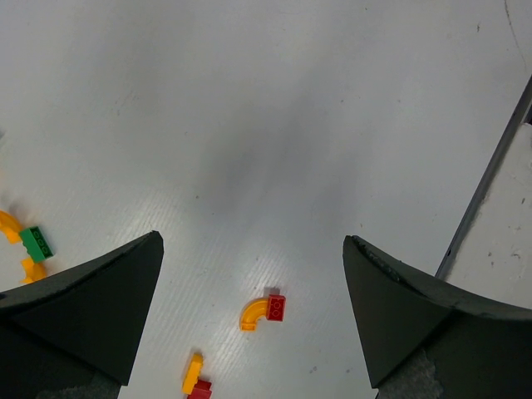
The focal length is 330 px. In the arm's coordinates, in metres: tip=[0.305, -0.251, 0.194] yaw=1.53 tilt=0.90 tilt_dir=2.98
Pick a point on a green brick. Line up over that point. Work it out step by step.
Green brick: at (37, 248)
Spot straight below the gripper: (231, 221)
Error right in the image ≈ -0.173 m
Error up in the image ≈ -0.025 m
Image right, in the arm's axes = (cos(yaw), sin(yaw)) = (cos(1.53), sin(1.53)) = (0.041, 0.999)
Image up, in the arm's axes = (-sin(yaw), cos(yaw)) = (-0.999, 0.041)
Move = error right × image right + error up × image up = -0.173 × (0.041, 0.999) + (-0.025) × (-0.999, 0.041) = (0.018, -0.174) m
New position = tip + move = (0.305, -0.251) + (0.018, -0.174) = (0.323, -0.425) m
Length of the move = √(0.018² + (-0.174)²) = 0.175 m
Lined up before the move (within 0.02 m)? 0.175 ≥ 0.02, so no
